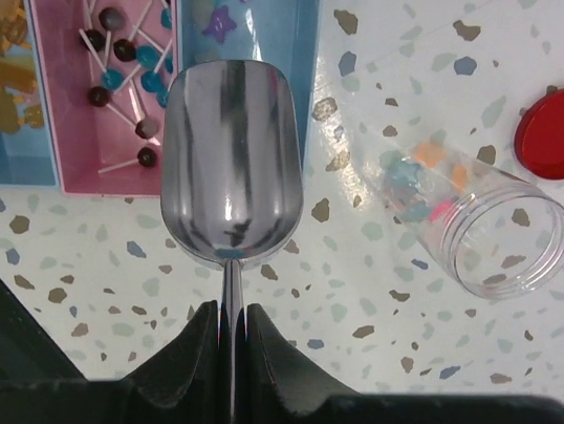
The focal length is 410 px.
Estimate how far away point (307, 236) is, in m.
0.34
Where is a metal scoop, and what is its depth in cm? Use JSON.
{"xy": [229, 157], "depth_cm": 14.5}
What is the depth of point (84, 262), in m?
0.35
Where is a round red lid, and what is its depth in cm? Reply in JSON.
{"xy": [543, 131], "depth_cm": 29.7}
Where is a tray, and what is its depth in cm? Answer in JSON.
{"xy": [297, 63], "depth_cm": 26.7}
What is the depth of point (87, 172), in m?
0.28
